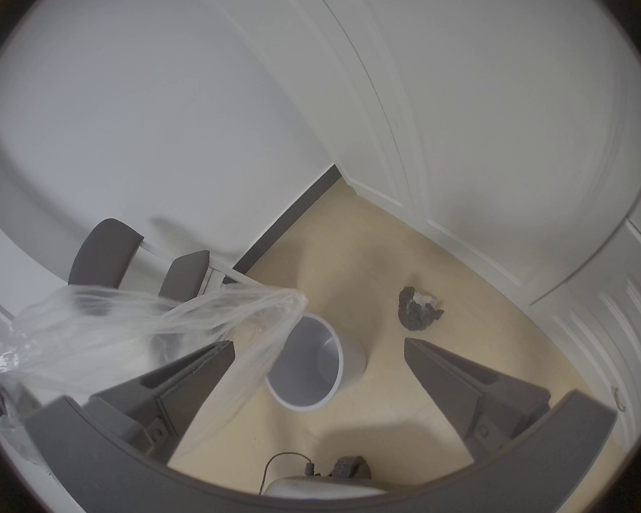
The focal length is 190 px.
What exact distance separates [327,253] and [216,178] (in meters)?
0.599

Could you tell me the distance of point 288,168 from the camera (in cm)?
84.7

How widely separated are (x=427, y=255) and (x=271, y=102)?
2.842 feet

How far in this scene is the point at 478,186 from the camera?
0.794 ft

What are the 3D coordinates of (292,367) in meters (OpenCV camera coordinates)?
(-0.082, 0.332, 0.502)

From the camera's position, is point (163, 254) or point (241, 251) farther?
point (241, 251)

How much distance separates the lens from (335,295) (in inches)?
27.53

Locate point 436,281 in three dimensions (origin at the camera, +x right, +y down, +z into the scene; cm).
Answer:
(36.7, 8.1, 52.6)

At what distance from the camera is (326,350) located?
608 mm

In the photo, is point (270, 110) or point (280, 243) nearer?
point (270, 110)

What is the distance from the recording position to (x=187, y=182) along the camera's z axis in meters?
0.653

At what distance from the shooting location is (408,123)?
0.265 metres

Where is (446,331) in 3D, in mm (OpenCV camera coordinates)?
(363, 215, 449)

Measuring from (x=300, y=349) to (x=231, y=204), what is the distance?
27.83 inches

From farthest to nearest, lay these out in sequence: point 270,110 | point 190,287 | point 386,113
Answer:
point 270,110 > point 190,287 > point 386,113

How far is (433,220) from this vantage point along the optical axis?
18.15 inches

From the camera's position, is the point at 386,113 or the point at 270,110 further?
the point at 270,110

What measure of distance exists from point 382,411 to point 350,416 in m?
0.106

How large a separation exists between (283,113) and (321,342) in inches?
37.17

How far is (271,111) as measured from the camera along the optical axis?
0.649 meters

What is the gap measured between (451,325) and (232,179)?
3.269ft

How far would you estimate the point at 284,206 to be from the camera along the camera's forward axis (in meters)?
0.960

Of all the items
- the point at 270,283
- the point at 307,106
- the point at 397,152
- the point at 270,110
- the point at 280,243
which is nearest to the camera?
the point at 397,152
